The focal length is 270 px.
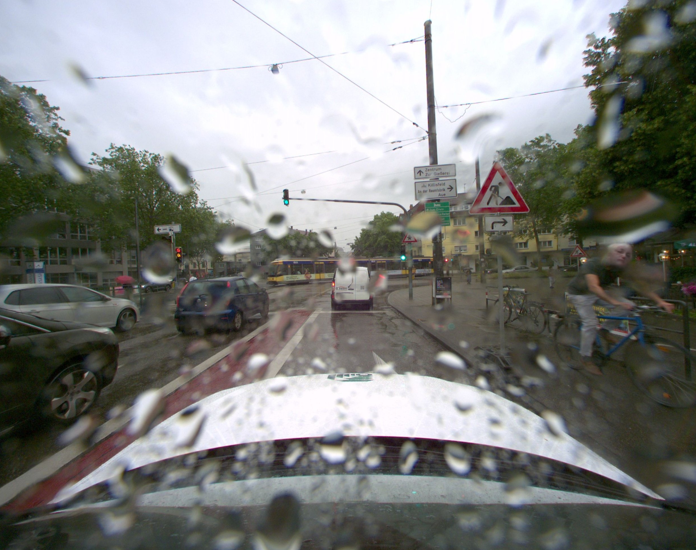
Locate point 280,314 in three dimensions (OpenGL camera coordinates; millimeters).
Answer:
(-2404, -1408, -9820)

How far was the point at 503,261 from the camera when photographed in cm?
5321

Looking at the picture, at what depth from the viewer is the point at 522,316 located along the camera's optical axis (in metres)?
6.78

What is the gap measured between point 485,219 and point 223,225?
78.1 meters

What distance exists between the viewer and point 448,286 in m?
11.6

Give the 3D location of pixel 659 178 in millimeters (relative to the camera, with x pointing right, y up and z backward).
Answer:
(14963, 4592, -13142)

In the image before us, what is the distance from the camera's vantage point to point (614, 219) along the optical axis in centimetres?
1546

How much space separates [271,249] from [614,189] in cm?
7117

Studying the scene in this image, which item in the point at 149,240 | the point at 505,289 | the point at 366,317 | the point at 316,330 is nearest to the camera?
the point at 505,289

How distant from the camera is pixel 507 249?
5292cm

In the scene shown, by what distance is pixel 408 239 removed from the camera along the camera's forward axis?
14.8 m

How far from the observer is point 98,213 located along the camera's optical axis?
3601cm

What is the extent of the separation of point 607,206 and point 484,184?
21.1m

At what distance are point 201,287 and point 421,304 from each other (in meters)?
9.04

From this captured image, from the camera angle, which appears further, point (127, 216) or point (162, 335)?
point (127, 216)

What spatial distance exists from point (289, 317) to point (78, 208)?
132 ft

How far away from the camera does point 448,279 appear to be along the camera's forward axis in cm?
1154

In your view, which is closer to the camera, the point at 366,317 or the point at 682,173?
the point at 366,317

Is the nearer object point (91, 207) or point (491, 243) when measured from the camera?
point (91, 207)

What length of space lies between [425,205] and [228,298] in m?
8.49

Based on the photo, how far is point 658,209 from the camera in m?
14.0

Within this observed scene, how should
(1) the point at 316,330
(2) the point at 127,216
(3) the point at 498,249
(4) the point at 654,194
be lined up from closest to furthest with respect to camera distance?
(1) the point at 316,330 < (4) the point at 654,194 < (2) the point at 127,216 < (3) the point at 498,249

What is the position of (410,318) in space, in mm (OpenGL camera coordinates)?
(1978, -1361, -8743)
